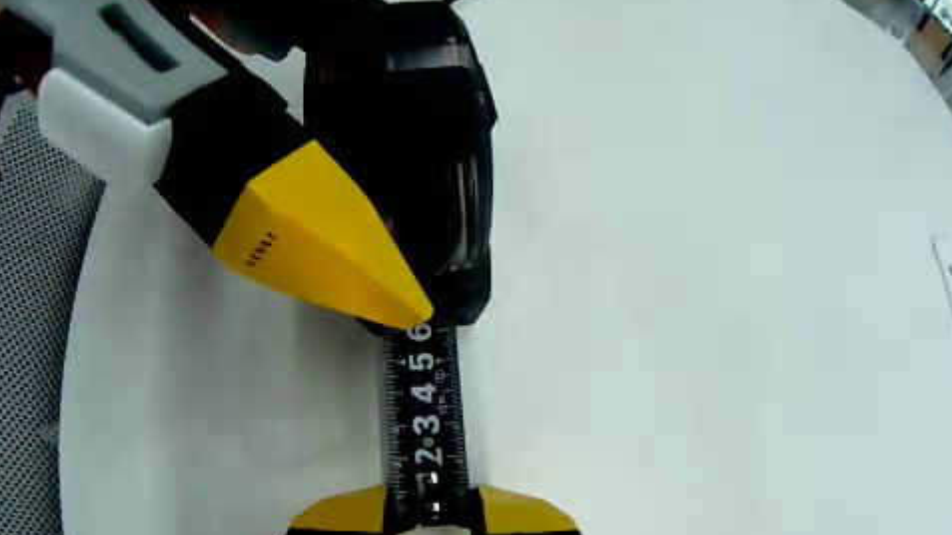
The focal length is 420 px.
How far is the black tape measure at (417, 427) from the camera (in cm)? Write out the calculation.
True size: about 2.3 cm
Opposite edges: (385, 430), (463, 423)
Size in the image = sqrt((463 - 385)^2 + (430 - 423)^2) = 78 px
Depth = focal length * true size / size in the image = 420 * 2.3 / 78 = 12.4 cm
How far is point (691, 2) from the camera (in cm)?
23.8
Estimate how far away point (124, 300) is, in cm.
15.9
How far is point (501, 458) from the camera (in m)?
0.13
